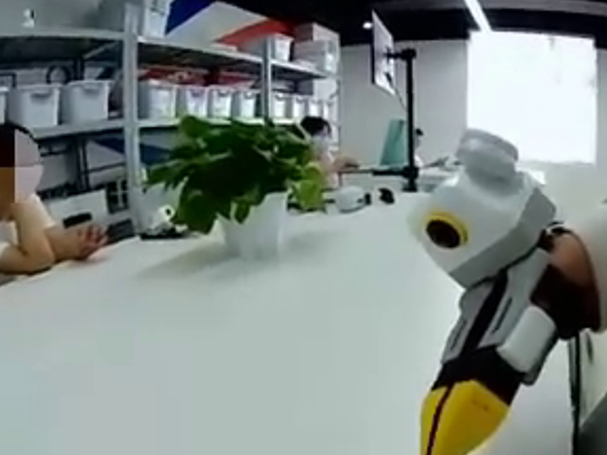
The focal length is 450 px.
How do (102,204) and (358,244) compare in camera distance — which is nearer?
(358,244)

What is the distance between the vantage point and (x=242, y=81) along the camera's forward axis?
406.7cm

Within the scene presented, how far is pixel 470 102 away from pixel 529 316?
18.791ft

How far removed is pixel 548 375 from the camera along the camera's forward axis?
37.0cm

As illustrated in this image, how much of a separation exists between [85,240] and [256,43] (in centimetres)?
319.9

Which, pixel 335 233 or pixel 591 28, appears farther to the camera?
pixel 591 28

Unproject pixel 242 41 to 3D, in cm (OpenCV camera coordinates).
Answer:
(-69.3, -193.0, 430.2)

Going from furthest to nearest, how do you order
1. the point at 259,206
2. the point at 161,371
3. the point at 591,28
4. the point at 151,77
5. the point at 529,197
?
1. the point at 591,28
2. the point at 151,77
3. the point at 259,206
4. the point at 161,371
5. the point at 529,197

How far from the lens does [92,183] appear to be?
2869 mm

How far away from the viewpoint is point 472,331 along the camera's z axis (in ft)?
0.81

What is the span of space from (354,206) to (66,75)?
2.44 m

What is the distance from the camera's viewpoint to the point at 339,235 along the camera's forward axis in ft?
3.53

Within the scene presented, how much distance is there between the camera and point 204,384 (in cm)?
42.1

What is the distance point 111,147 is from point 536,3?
4400 mm

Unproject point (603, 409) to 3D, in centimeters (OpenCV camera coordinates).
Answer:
(23.4, 13.4, 26.9)

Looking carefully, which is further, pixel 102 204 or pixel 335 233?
pixel 102 204

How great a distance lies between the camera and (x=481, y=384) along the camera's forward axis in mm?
195

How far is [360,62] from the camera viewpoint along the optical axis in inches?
228.65

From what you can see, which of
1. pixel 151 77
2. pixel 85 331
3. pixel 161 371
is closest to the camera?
pixel 161 371

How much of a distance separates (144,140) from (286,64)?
155.4cm

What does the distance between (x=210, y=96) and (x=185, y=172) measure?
2533mm

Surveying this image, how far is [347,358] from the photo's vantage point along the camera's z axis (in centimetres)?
45.1

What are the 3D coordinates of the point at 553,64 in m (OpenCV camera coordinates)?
(2.921, -2.240, 4.737)
